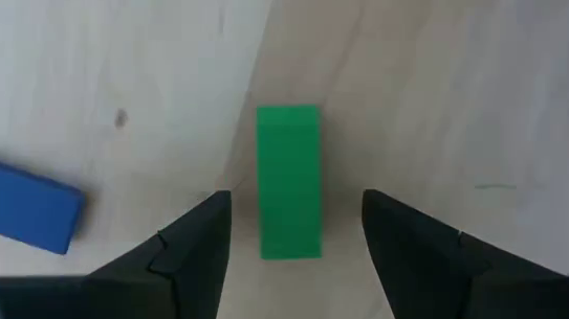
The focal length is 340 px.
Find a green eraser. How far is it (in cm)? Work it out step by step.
Pixel: (288, 181)
Endpoints: (287, 105), (291, 259)
Size in pixels = sqrt((291 - 287)^2 + (259 - 105)^2) = 154 px
True size ≈ 5.0 cm
Distance = focal length * true size / size in pixels = 340 * 5.0 / 154 = 11.0 cm
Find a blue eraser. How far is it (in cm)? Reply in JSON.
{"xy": [8, 213], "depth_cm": 11.2}
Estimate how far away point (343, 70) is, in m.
0.11
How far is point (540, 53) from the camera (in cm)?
11.1
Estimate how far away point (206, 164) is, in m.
0.12
